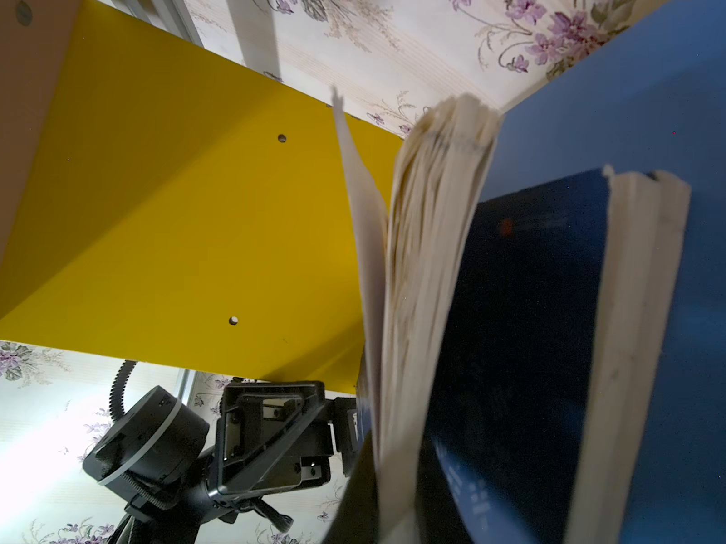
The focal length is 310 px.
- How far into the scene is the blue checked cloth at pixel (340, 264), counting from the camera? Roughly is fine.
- I can't find the blue checked cloth in this picture.
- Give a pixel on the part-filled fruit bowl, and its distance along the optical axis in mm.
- I can't see the part-filled fruit bowl here.
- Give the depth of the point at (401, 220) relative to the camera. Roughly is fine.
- I'd estimate 82 mm.
